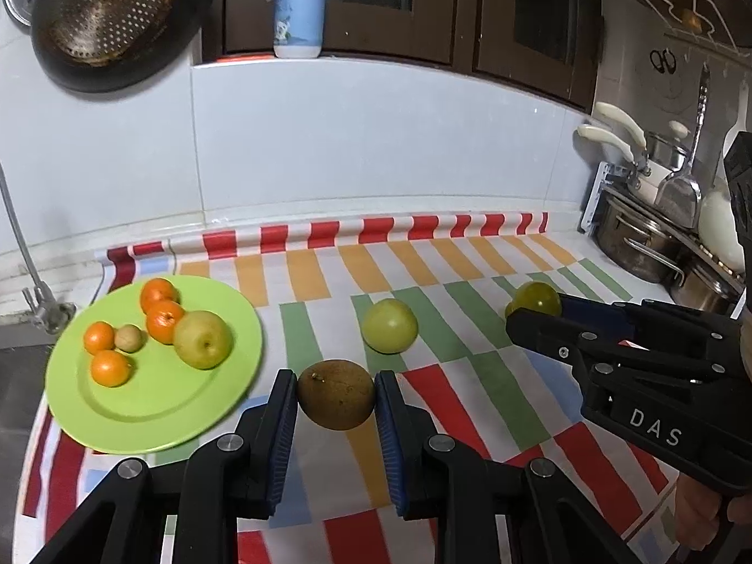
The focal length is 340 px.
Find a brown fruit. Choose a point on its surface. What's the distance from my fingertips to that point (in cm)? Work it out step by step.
Where the fingertips would meet: pixel (334, 381), depth: about 13.1 cm
Brown fruit: pixel (337, 395), depth: about 10.8 cm
Forward = object depth - fingertip depth = 10.8 - 13.1 = -2.3 cm
Right of the fingertips: about 0.1 cm
Down from the fingertips: about -0.1 cm
Total distance = sqrt(forward^2 + right^2 + down^2) = sqrt((-2.3)^2 + 0.1^2 + (-0.1)^2) = 2.3 cm
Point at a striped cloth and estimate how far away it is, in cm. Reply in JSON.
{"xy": [334, 562], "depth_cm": 16.0}
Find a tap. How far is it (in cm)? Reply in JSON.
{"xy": [52, 315], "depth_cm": 31.4}
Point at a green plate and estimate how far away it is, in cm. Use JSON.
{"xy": [168, 402], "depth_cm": 24.3}
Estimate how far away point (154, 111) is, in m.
0.312
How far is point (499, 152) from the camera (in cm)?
46.2
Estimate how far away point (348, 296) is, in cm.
37.7
